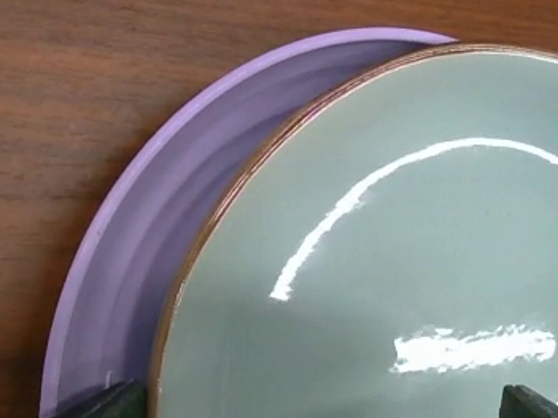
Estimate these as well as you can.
**What forward distance along the tool axis separates the fingertips from the lavender plate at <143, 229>?**
approx. 3.1 centimetres

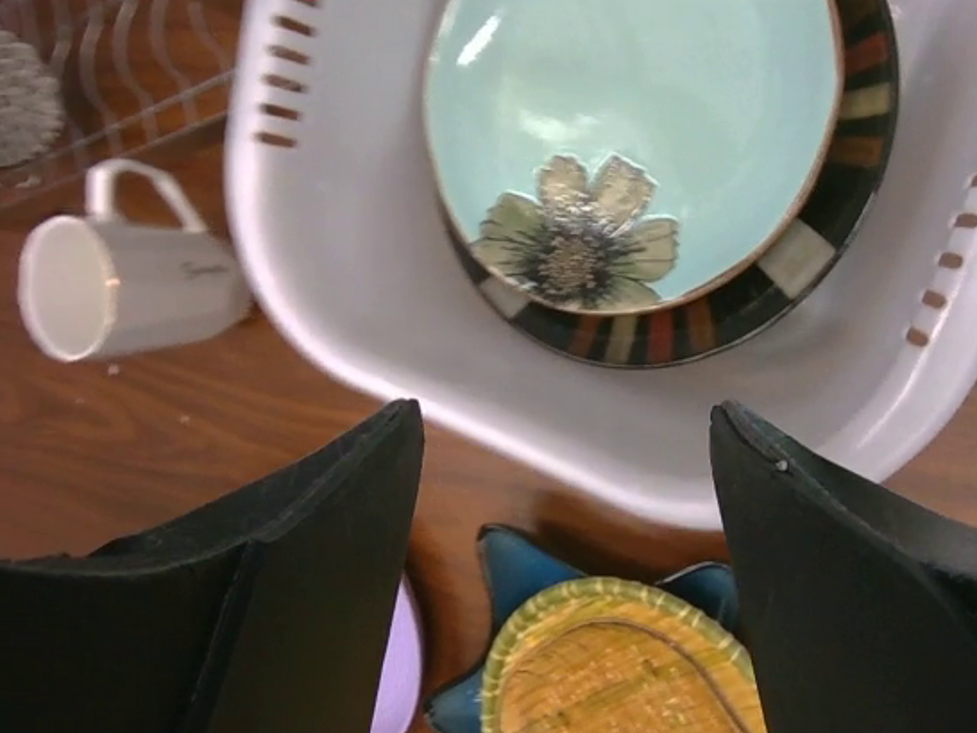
**What forward distance along the tool axis separates the fingertips from the plate at <632, 83>?**
approx. 20.4 centimetres

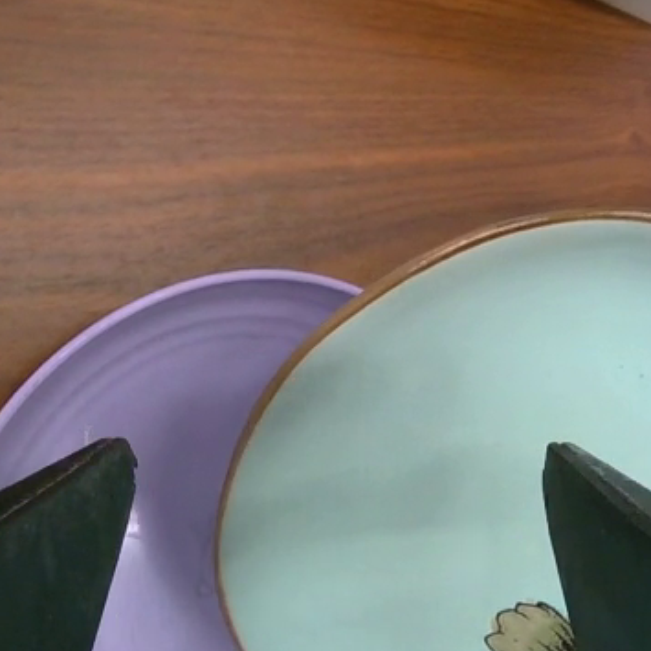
**What forward distance along the tool axis separates the fingertips from the lavender plate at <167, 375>?**
approx. 6.3 centimetres

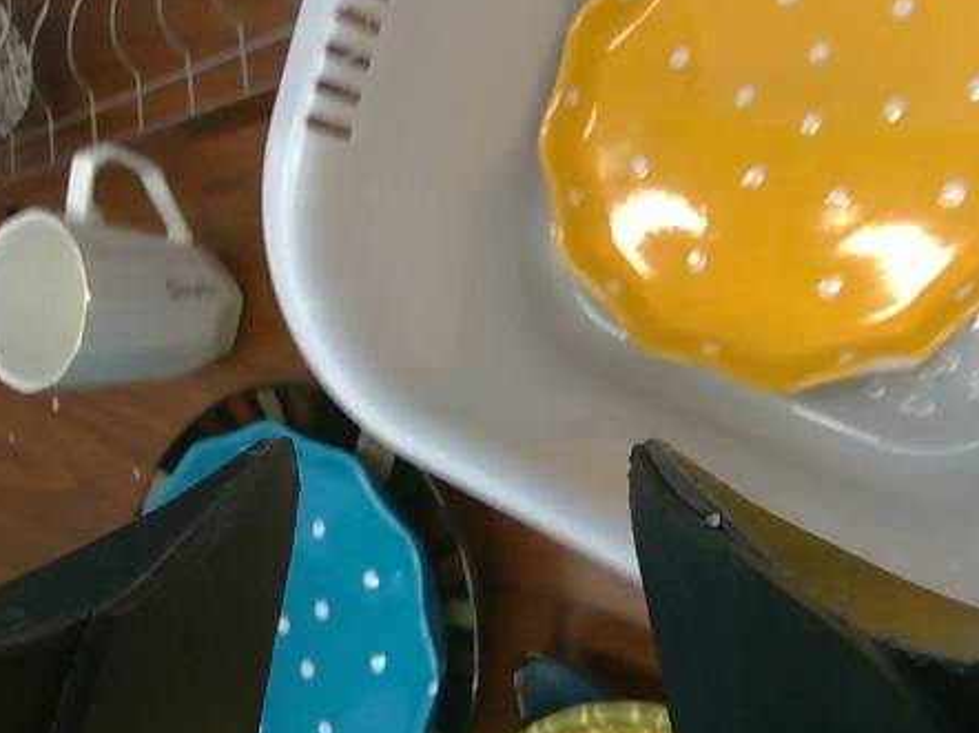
**What forward distance along the tool axis separates the fingertips from the orange dotted scalloped plate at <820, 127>?**
approx. 19.2 centimetres

